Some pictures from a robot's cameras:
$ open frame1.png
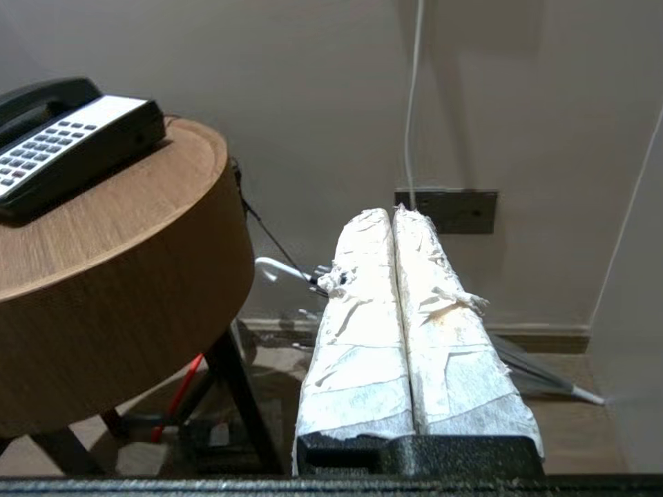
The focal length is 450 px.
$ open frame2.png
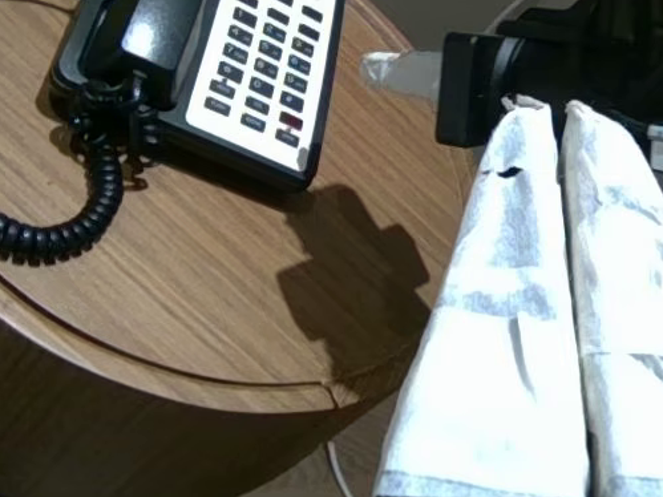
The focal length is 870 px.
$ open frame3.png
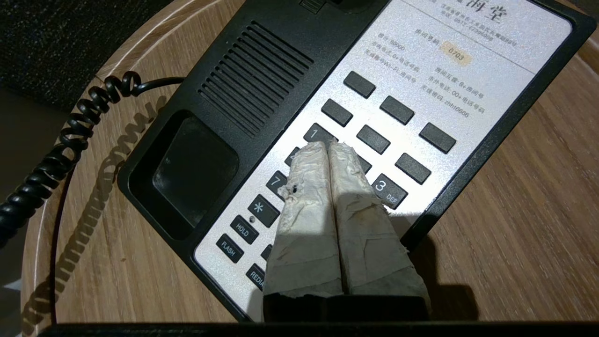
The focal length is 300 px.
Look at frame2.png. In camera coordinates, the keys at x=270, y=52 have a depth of 538 millimeters.
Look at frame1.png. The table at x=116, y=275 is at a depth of 380 millimeters.
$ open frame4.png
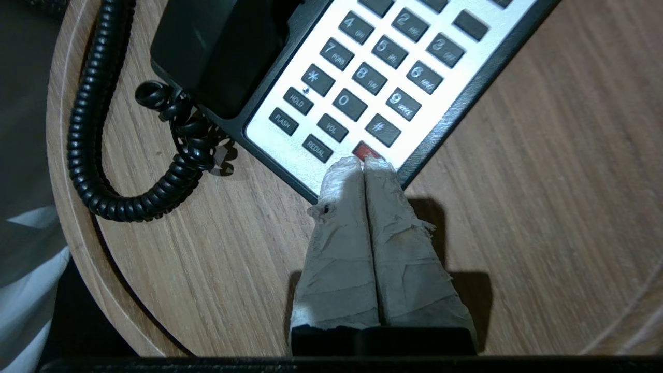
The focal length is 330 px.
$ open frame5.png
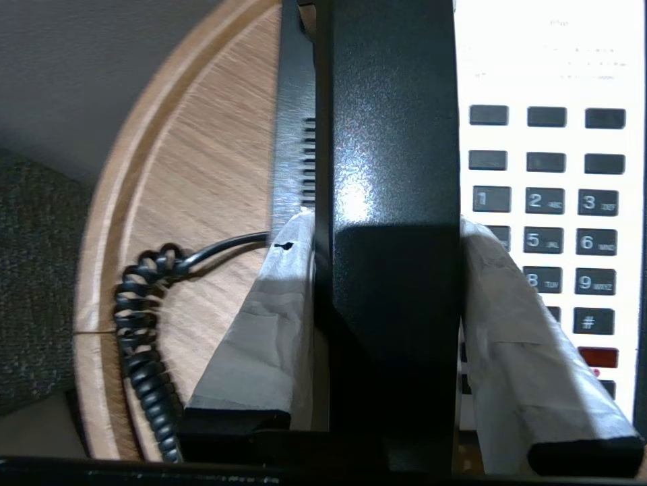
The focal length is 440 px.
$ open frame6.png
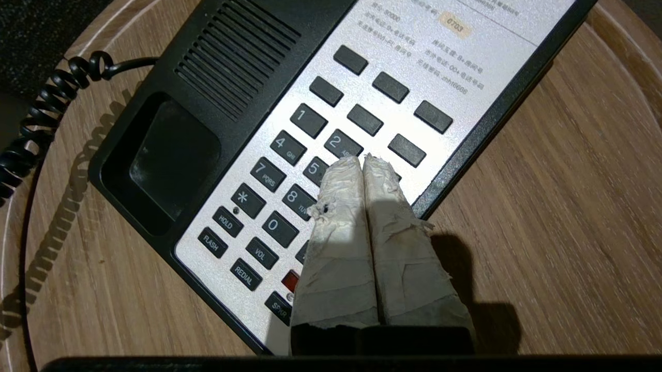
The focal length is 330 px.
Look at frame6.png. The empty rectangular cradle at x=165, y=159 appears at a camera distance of 176 millimeters.
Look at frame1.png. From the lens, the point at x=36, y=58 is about 726 millimeters away.
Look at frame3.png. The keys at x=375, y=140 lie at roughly 139 millimeters from the camera.
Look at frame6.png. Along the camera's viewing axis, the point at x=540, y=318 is 161 millimeters out.
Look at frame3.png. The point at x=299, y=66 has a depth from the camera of 154 millimeters.
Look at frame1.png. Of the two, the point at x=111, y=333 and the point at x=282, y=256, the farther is the point at x=282, y=256.
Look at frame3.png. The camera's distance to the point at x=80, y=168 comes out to 222 millimeters.
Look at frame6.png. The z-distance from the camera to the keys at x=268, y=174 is 149 millimeters.
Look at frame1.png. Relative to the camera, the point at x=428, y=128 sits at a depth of 693 millimeters.
